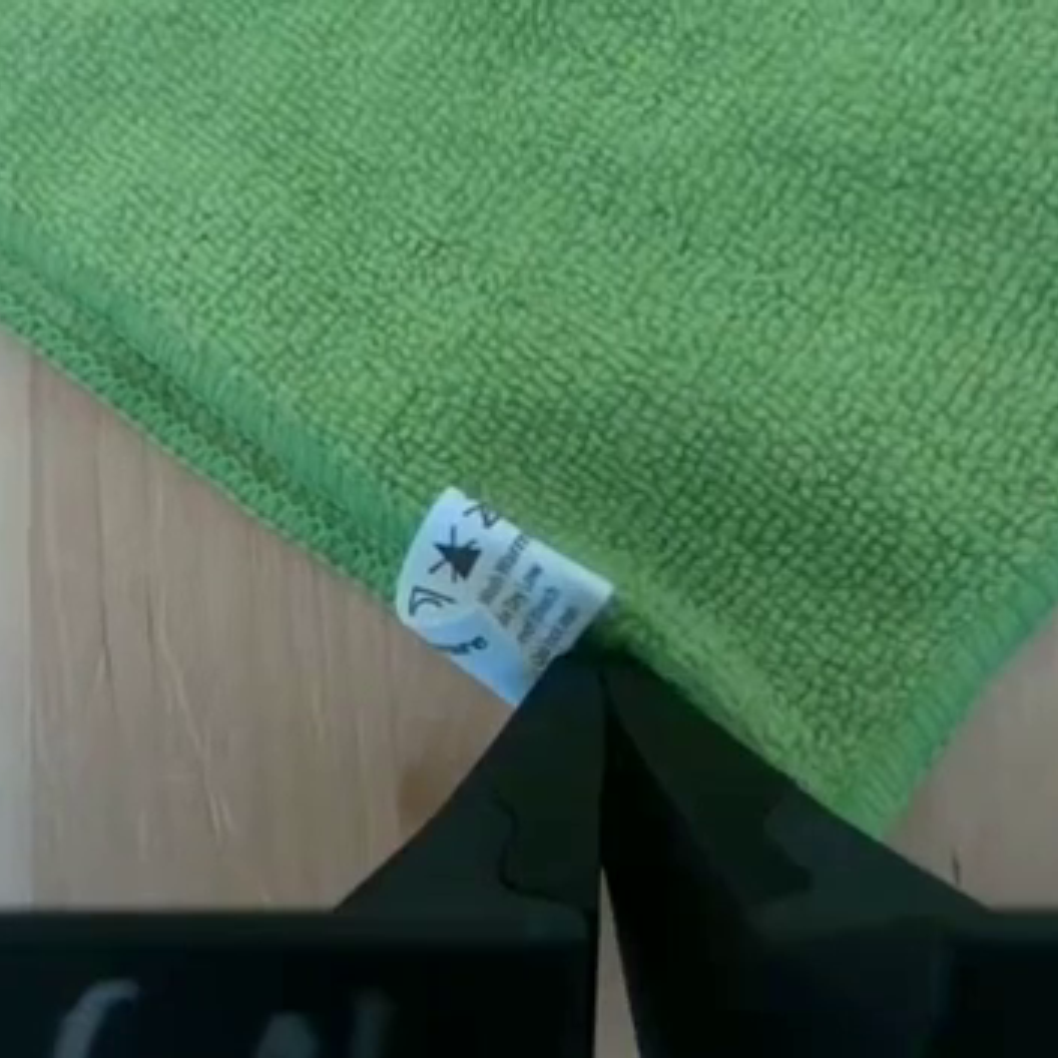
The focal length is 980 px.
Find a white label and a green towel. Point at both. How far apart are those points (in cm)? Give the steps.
White label: at (500, 599), depth ≈ 10.2 cm
Green towel: at (785, 284), depth ≈ 10.4 cm
Difference in the image plane ≈ 4.5 cm
Depth difference = 10.4 - 10.2 = 0.2 cm
Total distance = √(difference in the image plane² + depth difference²) = √(4.5² + 0.2²) = 4.5 cm
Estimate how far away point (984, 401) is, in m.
0.099
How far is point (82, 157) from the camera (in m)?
0.118
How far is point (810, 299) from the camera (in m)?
0.104
